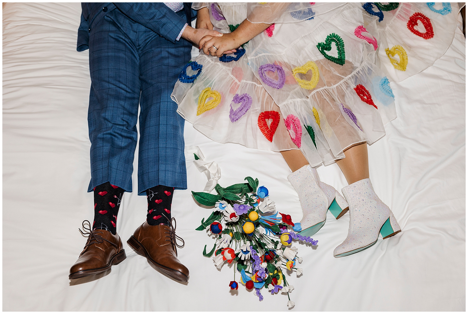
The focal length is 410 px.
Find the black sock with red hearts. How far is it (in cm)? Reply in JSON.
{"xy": [106, 206], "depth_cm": 167.6}
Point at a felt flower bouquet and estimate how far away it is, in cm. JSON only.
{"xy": [251, 236], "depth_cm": 138.2}
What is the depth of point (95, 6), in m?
1.969
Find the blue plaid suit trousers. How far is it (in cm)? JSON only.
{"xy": [120, 97], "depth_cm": 182.1}
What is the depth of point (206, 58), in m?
1.921
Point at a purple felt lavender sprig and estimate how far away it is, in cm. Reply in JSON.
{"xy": [303, 238], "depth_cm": 142.6}
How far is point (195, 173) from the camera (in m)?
1.835
